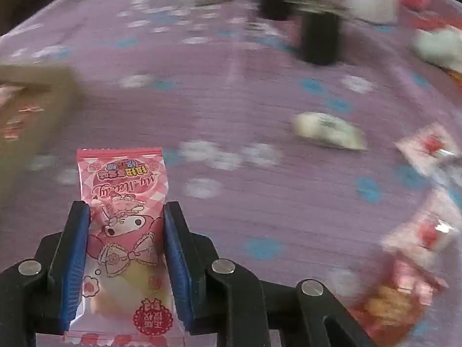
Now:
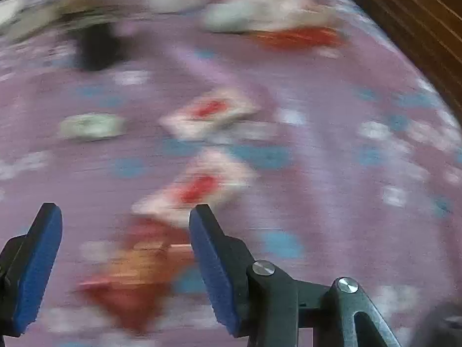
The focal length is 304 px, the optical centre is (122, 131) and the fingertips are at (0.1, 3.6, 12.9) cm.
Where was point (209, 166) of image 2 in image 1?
[443, 208]
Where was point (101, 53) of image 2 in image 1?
[326, 47]
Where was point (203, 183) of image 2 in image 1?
[436, 224]
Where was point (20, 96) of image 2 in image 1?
[225, 68]
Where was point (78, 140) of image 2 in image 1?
[312, 142]
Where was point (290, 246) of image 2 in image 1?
out of view
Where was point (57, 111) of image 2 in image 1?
[278, 100]
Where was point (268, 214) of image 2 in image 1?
out of view
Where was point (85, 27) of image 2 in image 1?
[312, 12]
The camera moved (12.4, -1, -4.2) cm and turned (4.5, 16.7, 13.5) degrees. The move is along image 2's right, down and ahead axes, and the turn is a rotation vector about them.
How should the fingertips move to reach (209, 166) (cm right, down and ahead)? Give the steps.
Match in image 1: (443, 208)
Lens distortion: too large to triangulate
Depth ≈ 22.2 cm
Right of the camera ≈ 6.5 cm
Down from the camera ≈ 2.7 cm
Offset = (right, down, depth) - fingertips = (6.5, 2.7, 22.2) - (0.1, 3.6, 12.9) = (6.4, -0.9, 9.3) cm
Between the fingers? no
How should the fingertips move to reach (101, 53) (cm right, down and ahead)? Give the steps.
Match in image 1: (326, 47)
Lens distortion: too large to triangulate
Depth ≈ 33.8 cm
Right of the camera ≈ -2.4 cm
Down from the camera ≈ -8.9 cm
Offset = (right, down, depth) - fingertips = (-2.4, -8.9, 33.8) - (0.1, 3.6, 12.9) = (-2.5, -12.5, 20.9) cm
Between the fingers? no
